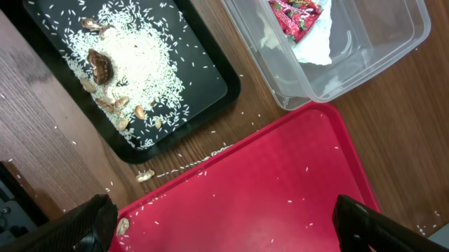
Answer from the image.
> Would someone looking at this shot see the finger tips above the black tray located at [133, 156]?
No.
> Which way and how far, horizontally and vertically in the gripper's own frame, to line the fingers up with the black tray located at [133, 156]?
It's 13.0 centimeters left and 10.9 centimeters down.
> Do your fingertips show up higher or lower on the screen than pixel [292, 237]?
In the image, the fingertips appear higher than pixel [292, 237].
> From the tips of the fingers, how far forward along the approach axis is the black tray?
Around 20.1 centimeters forward.
